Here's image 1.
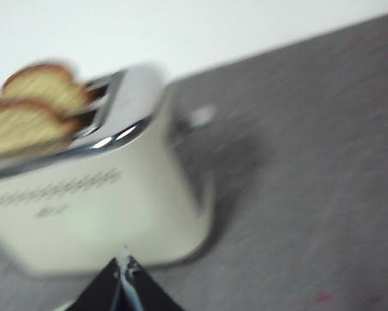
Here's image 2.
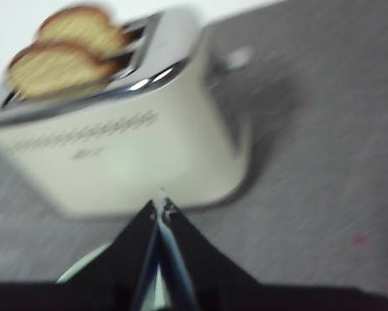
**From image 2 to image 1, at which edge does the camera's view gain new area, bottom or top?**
top

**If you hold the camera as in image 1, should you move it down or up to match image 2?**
down

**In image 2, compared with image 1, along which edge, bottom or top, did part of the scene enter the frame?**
bottom

